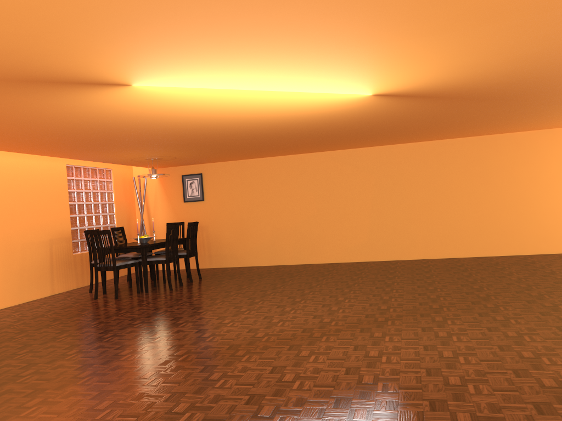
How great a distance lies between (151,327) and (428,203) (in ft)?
15.0

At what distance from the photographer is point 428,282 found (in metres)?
5.17

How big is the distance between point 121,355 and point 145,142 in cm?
265

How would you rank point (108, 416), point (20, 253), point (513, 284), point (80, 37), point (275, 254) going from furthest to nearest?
point (275, 254) > point (20, 253) > point (513, 284) > point (108, 416) > point (80, 37)

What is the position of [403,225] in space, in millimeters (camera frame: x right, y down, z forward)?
(1802, 223, 7184)

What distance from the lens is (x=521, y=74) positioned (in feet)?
11.2

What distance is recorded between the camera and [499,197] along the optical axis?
684cm

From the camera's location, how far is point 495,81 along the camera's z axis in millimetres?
3562

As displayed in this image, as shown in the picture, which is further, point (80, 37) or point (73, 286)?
point (73, 286)

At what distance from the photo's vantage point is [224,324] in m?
3.93

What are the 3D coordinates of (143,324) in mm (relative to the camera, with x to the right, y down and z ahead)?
(-1169, 973, 4139)

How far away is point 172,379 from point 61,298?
3.82 meters

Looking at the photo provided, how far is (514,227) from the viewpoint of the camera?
680 centimetres

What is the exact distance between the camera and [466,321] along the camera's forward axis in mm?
3480

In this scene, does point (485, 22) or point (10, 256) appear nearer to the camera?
point (485, 22)

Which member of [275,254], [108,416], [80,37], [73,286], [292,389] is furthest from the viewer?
[275,254]

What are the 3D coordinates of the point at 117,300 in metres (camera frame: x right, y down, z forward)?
(-1.85, 1.01, 5.50)

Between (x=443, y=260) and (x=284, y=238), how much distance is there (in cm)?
239

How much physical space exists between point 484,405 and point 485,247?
5.24 meters

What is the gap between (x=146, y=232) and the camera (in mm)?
7981

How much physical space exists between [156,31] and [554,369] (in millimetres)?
2500

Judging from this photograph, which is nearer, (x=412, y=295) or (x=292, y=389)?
(x=292, y=389)

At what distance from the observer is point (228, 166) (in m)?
7.86
